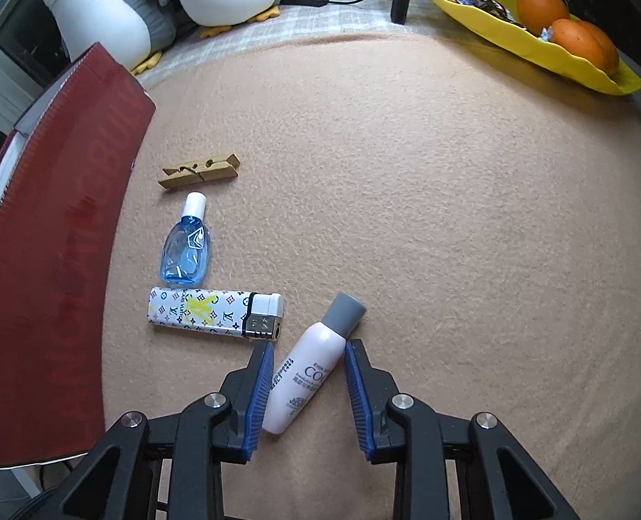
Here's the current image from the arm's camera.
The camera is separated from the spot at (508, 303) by 12 centimetres.
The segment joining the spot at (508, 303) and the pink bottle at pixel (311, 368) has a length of 10 centimetres.
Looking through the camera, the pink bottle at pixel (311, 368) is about 11 centimetres away.
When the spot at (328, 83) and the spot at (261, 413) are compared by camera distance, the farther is the spot at (328, 83).
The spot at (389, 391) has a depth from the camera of 8 centimetres.
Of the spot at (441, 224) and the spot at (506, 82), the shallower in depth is the spot at (441, 224).
